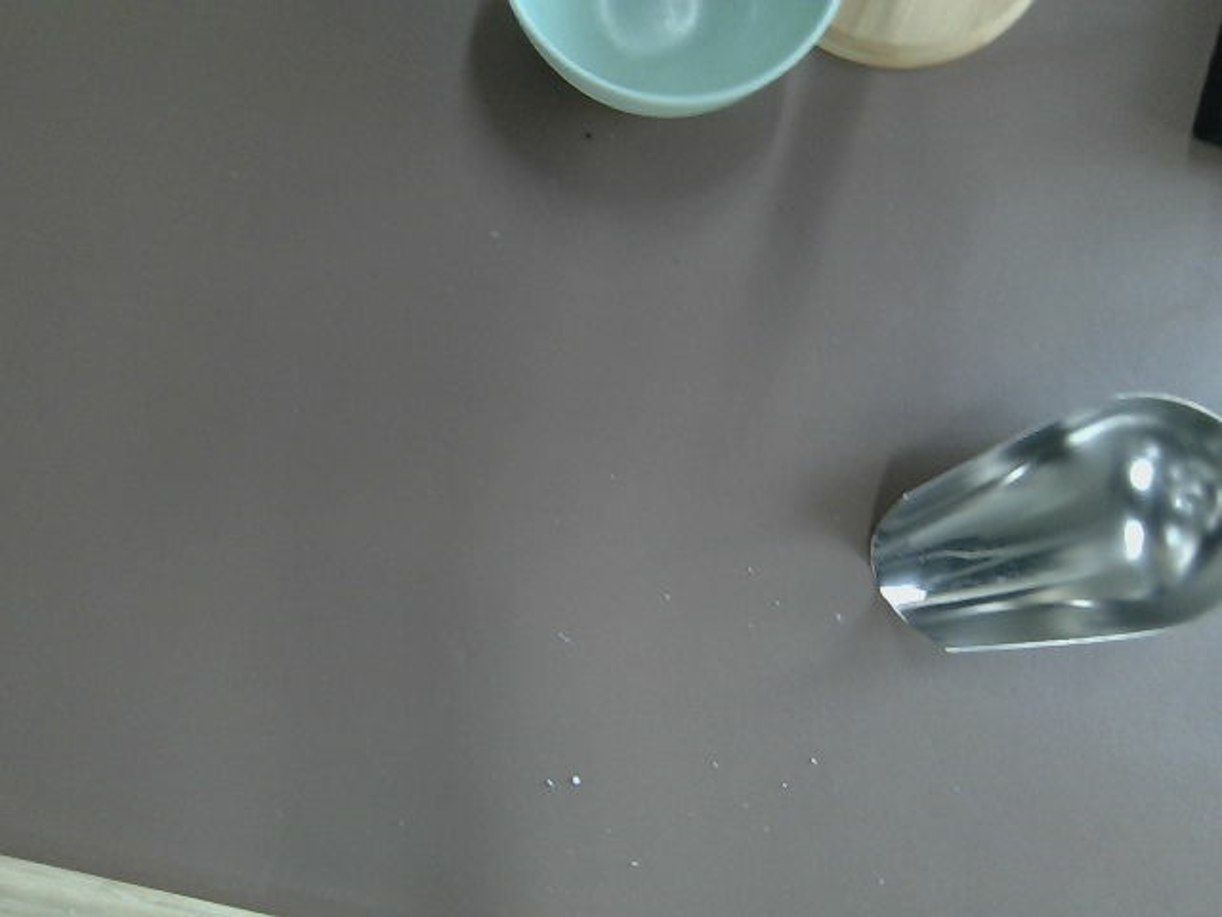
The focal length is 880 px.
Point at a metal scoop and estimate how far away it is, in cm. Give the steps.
Position in the image: (1075, 533)
Edges: (1041, 428), (1057, 642)
Size in pixels = √((1057 − 1041)² + (642 − 428)²) = 215 px
True size ≈ 8.9 cm
Depth = focal length × true size / size in pixels = 880 × 8.9 / 215 = 36.4 cm
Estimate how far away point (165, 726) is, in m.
0.360
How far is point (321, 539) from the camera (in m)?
0.365
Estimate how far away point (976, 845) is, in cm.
38.5
